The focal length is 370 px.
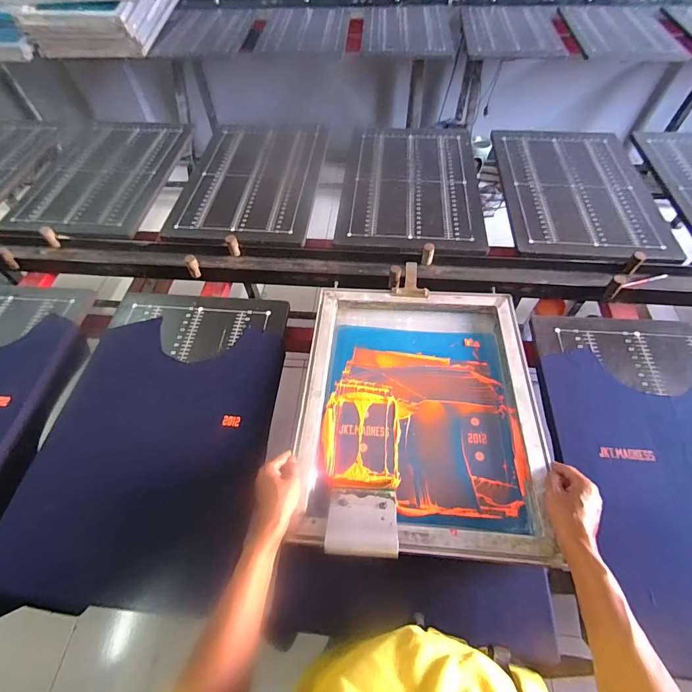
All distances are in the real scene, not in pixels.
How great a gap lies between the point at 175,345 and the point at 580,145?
1292 millimetres

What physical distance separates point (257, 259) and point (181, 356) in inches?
11.80

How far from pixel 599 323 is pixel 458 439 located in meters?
0.416

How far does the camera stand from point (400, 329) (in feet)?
2.623

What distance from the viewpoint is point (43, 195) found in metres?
1.095

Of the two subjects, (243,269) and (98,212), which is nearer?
(243,269)

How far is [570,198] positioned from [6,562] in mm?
1440

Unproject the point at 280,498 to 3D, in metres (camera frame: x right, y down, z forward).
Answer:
(-0.092, 0.214, 0.520)

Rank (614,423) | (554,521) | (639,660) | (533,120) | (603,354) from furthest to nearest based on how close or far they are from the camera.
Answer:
1. (533,120)
2. (603,354)
3. (614,423)
4. (554,521)
5. (639,660)

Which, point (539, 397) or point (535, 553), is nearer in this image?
point (535, 553)

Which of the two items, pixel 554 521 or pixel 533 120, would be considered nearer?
pixel 554 521

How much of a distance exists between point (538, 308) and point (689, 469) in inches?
39.28

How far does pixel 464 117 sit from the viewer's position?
74.33 inches

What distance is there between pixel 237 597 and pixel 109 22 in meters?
2.047

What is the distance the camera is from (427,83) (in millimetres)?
2027

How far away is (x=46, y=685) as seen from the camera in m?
1.073

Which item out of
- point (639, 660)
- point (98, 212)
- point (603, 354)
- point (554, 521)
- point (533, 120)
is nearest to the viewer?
point (639, 660)

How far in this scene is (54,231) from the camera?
975 mm

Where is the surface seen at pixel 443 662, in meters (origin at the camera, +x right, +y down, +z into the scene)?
(0.097, 0.313, 0.366)

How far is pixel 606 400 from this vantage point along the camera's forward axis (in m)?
0.689

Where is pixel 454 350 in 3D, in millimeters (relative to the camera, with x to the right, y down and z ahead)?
(221, 9, 750)

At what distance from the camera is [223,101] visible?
2269mm

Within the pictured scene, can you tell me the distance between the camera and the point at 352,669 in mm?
355
